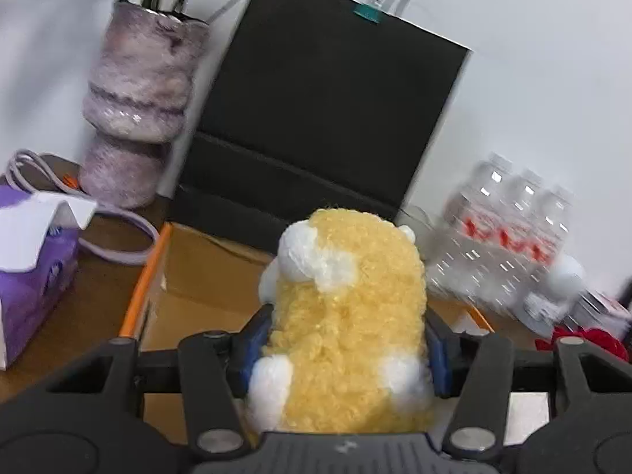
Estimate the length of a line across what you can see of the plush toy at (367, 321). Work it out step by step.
Actual size ≈ 4.3 cm
Opposite edges: (273, 321), (423, 321)
Apparent size = 423 - 273 = 150 px
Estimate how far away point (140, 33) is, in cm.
39.2
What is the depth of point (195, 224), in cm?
47.4
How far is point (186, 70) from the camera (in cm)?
44.8
